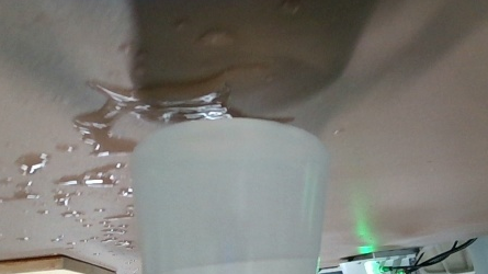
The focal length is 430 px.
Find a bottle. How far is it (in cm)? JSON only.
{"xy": [228, 255], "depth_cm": 11.7}
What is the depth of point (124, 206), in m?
0.30
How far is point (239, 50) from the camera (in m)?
0.13
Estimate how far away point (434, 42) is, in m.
0.14
